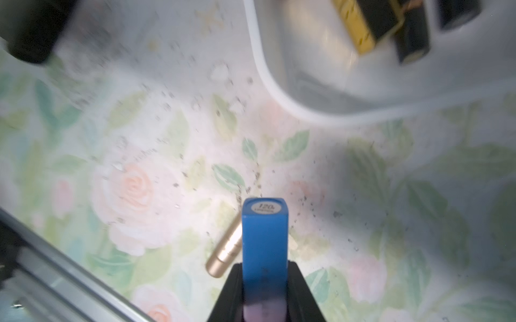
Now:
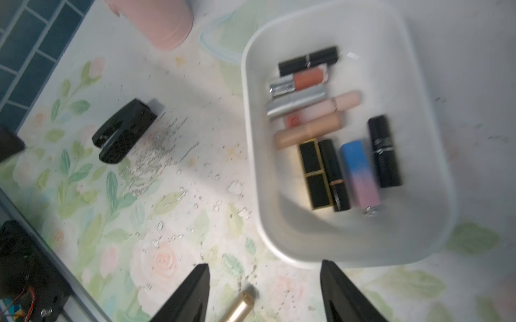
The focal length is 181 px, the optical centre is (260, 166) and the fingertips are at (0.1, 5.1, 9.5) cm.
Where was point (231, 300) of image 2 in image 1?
[230, 221]
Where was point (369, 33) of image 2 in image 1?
out of view
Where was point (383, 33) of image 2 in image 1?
out of view
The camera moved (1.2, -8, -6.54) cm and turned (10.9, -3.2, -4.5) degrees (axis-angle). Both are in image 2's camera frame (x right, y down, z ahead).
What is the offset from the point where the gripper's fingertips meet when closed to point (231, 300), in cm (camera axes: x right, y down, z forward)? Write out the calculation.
Same point in image 1: (230, 221)
Lens distortion: small, but non-square pixels can throw off triangulation
Depth by eye ≈ 23.1 cm
Right of the camera ≈ -3.8 cm
Down from the camera ≈ 16.0 cm
Offset = (right, down, depth) − fingertips = (-3.8, 16.0, 23.1) − (0.1, 5.1, 9.5) = (-3.9, 10.9, 13.6) cm
If I closed now, would that point be between the fingertips? no
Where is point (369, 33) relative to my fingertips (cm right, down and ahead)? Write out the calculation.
Same point in image 1: out of view, so can't triangulate
Depth by eye ≈ 20.9 cm
Right of the camera ≈ 12.6 cm
Down from the camera ≈ -14.4 cm
Offset = (right, down, depth) − fingertips = (12.6, -14.4, 20.9) − (0.1, 5.1, 9.5) = (12.5, -19.5, 11.4) cm
If I closed now, would that point be between the fingertips? no
